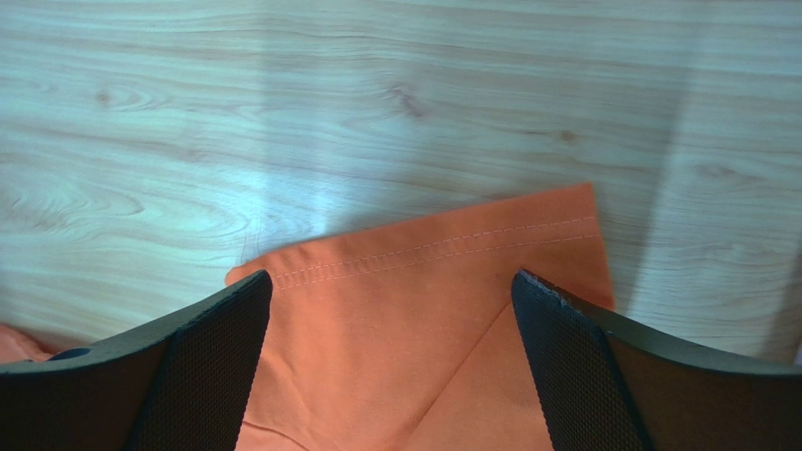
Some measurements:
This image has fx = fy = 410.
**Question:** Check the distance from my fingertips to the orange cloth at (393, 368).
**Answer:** Around 5.0 cm to the orange cloth at (393, 368).

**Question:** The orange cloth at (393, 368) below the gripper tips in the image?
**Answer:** Yes.

